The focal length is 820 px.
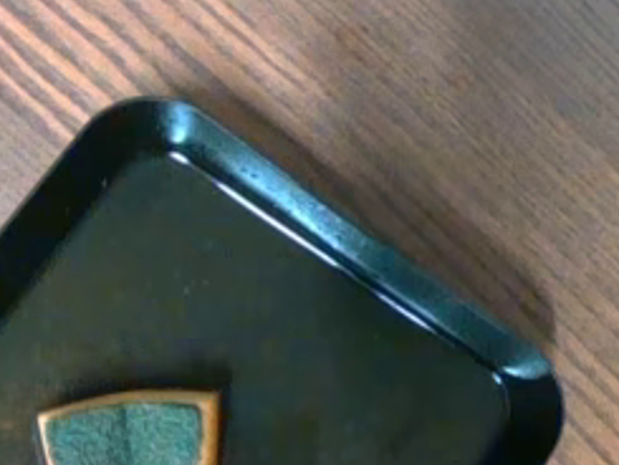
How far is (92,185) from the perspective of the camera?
0.30 meters

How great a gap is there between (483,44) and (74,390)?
8.19 inches

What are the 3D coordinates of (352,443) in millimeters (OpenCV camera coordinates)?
(16, 79, 306)

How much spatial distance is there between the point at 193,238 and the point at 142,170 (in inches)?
1.16

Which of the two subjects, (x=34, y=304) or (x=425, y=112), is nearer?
(x=34, y=304)

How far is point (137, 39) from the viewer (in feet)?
1.07

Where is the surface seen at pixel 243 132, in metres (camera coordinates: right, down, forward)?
(-0.023, -0.037, 0.326)

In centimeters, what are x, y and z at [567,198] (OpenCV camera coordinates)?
(10.9, -1.5, 33.9)

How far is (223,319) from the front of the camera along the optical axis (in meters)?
0.31

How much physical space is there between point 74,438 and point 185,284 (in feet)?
0.22

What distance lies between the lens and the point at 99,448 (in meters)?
0.27

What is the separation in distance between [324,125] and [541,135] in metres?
0.09

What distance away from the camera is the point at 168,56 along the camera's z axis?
32.7 cm

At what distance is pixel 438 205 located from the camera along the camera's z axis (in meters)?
0.33

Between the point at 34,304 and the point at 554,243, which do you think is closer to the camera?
the point at 34,304

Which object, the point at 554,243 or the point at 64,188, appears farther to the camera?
the point at 554,243

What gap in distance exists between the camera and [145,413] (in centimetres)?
27.2

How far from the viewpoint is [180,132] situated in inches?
11.85

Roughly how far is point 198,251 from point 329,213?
0.05 metres

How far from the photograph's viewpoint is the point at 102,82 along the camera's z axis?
0.32 metres

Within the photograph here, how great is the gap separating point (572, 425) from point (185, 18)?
0.22 meters
